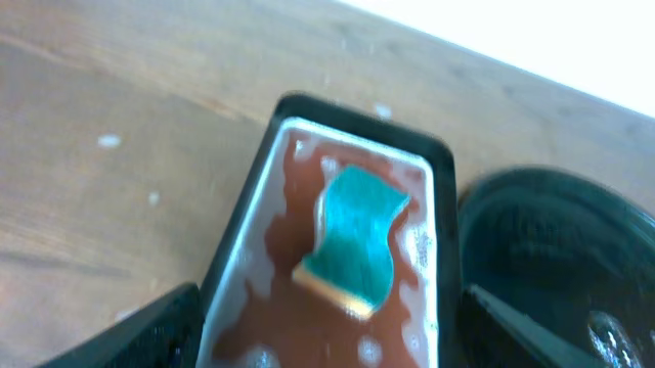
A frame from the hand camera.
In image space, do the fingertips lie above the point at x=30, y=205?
No.
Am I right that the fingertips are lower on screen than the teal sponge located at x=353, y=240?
Yes.
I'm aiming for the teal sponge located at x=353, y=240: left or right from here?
Right.
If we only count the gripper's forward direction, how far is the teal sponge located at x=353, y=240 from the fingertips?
147 mm.
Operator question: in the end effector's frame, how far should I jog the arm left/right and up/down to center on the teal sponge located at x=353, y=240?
19 mm to the right, then 84 mm down.
